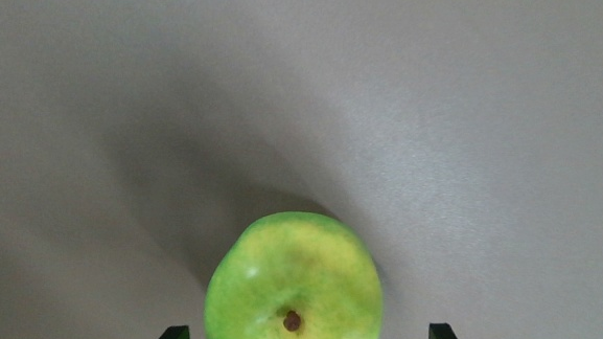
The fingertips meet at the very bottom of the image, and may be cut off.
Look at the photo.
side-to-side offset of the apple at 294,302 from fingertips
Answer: left by 0.2 in
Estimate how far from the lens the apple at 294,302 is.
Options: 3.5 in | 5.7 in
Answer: 5.7 in
